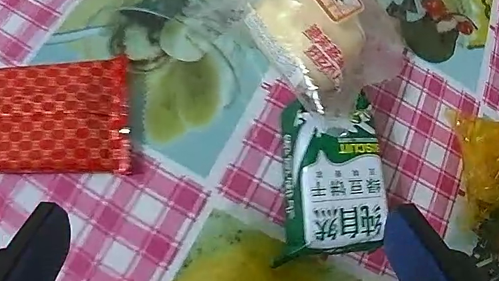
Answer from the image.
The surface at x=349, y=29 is 4.9 centimetres above the tabletop.
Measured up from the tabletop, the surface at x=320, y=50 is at 4.8 centimetres.
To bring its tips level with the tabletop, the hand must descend 5.6 centimetres.
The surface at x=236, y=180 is 0.0 centimetres above the tabletop.
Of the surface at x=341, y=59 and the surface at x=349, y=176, the surface at x=341, y=59 is higher.
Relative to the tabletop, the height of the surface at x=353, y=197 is 2.5 centimetres.
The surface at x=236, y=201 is 0.0 centimetres above the tabletop.
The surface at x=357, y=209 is 2.5 centimetres above the tabletop.
